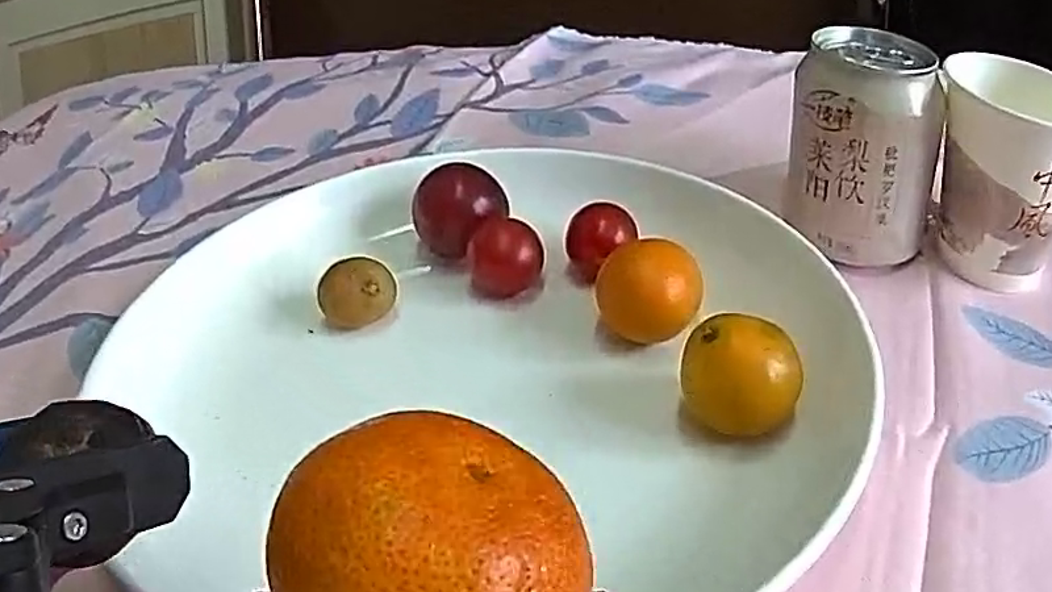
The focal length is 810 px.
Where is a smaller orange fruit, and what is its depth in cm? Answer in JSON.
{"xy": [651, 288], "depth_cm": 25.8}
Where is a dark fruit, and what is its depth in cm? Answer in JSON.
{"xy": [462, 192], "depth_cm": 30.9}
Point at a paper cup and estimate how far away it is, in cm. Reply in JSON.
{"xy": [1023, 128], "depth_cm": 22.3}
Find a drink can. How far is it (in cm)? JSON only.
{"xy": [871, 109], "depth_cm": 25.7}
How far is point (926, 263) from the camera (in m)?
0.299
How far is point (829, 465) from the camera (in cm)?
19.9
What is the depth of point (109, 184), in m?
0.453
